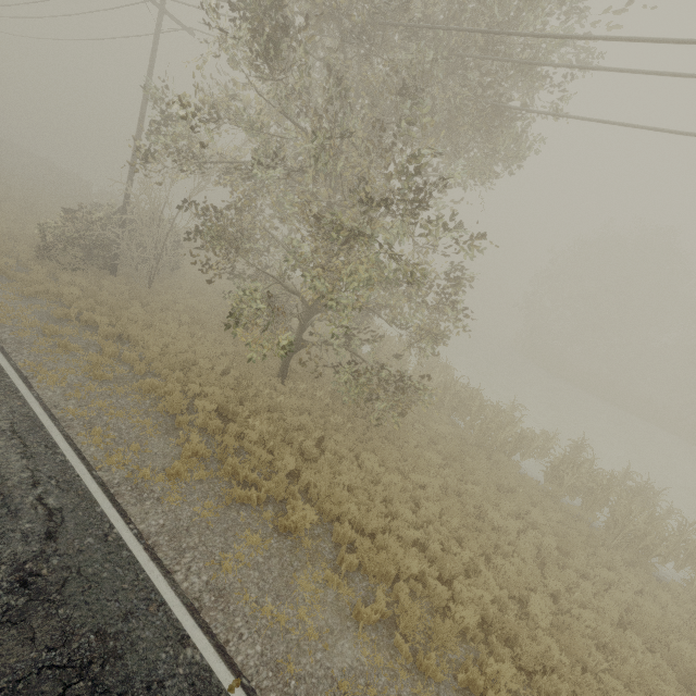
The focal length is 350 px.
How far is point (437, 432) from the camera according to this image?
14.1 m

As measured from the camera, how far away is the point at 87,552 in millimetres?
5887

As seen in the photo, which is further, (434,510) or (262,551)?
(434,510)

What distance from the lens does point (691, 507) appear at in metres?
18.3

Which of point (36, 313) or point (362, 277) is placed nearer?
point (362, 277)

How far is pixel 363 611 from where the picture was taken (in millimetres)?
6473

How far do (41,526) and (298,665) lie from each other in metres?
4.93

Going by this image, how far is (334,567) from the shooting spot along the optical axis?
742 centimetres

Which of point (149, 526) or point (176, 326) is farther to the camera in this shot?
point (176, 326)

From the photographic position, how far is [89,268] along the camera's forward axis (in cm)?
1803

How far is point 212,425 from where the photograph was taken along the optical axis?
9.77 meters

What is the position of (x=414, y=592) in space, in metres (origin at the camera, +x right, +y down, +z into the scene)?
(1.47, 5.37, 7.65)

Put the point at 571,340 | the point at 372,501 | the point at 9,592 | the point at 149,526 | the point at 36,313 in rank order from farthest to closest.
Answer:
the point at 571,340 → the point at 36,313 → the point at 372,501 → the point at 149,526 → the point at 9,592

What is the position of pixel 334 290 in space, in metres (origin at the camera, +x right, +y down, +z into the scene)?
(-0.30, -1.25, 7.60)

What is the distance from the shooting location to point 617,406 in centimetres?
3141

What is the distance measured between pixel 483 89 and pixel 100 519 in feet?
41.8

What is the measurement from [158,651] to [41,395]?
23.6 ft

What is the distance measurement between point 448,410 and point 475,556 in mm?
7772

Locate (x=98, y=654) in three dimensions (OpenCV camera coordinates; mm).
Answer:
(-3429, 4206, 4781)

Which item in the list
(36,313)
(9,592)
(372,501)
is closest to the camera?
(9,592)

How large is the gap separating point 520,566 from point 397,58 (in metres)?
12.7

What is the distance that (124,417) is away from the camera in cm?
932

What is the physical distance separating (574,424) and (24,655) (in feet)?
89.6
